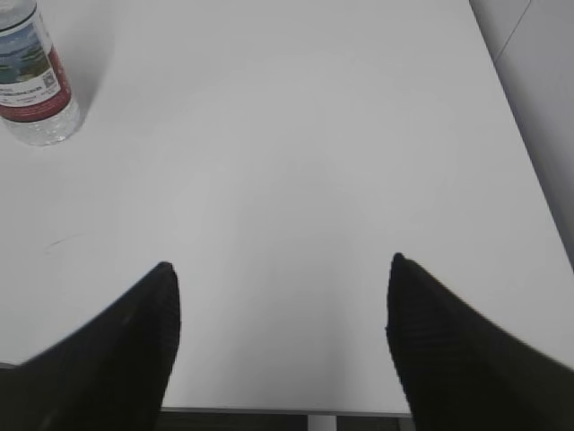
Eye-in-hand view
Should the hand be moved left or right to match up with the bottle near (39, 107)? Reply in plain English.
left
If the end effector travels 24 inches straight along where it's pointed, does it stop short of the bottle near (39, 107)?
no
